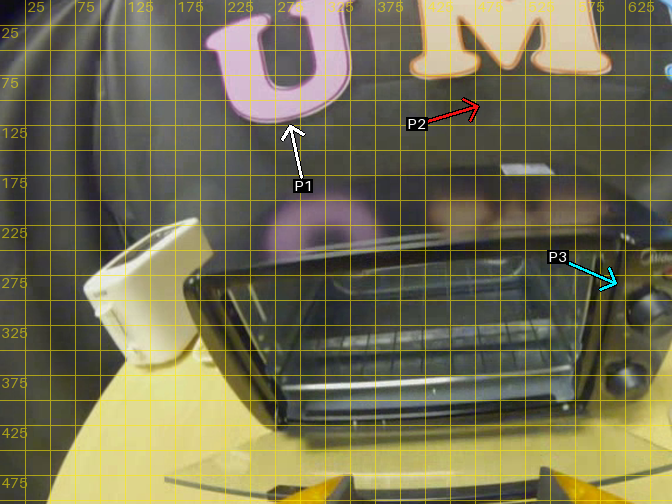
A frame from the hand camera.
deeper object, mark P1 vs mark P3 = Mark P1
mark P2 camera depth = 616 mm
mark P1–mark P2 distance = 338 mm
